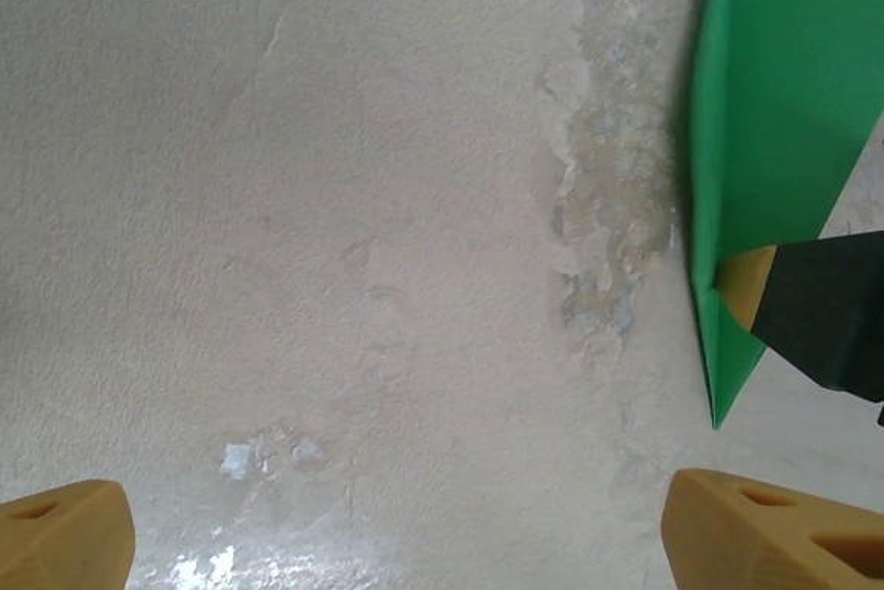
> how far ahead along the gripper direction is the green paper @ 777,119
Use mm. Number only.
191
> What's the sideways correction so the jaws line up with the green paper @ 777,119, in mm? Number only. Positive means right.
165
